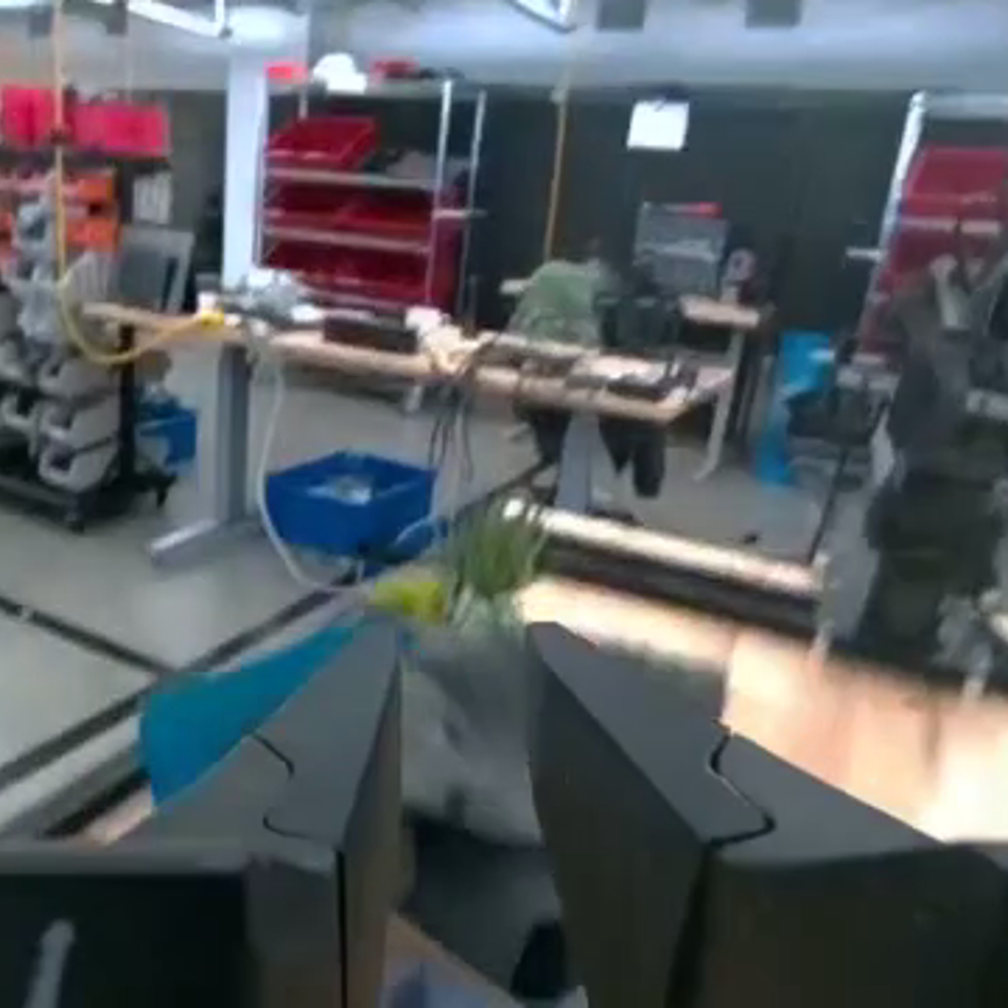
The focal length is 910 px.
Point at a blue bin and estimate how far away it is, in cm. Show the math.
Position in the image: (348, 499)
Edge pixels: (267, 504), (429, 504)
Size in the image = 429 − 267 = 162 px
True size ≈ 59.5 cm
Distance from the camera = focal length × true size ÷ size in the image = 910 × 59.5 ÷ 162 = 334.2 cm
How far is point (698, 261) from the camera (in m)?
4.127
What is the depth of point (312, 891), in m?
0.052
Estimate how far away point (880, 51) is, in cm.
396.2
